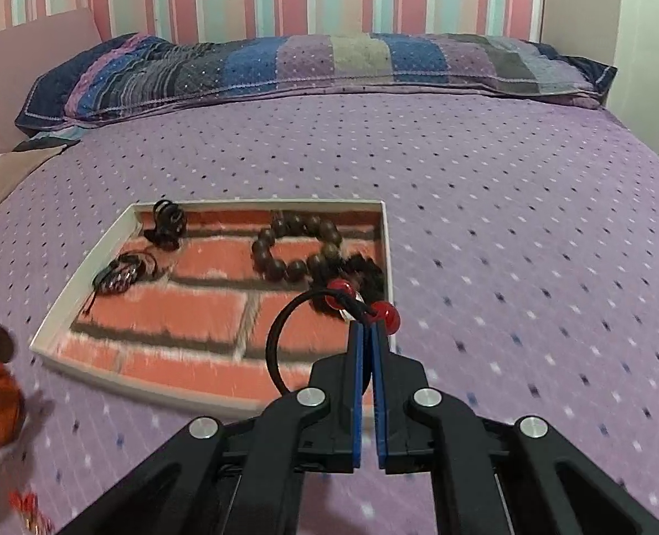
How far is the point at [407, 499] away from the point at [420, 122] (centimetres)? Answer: 69.5 cm
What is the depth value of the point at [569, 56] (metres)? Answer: 0.966 m
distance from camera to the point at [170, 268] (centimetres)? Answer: 35.4 cm
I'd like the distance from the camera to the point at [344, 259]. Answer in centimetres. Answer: 34.7 cm
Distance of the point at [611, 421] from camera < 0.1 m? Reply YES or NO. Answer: NO
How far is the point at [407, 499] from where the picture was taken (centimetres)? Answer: 17.6 cm
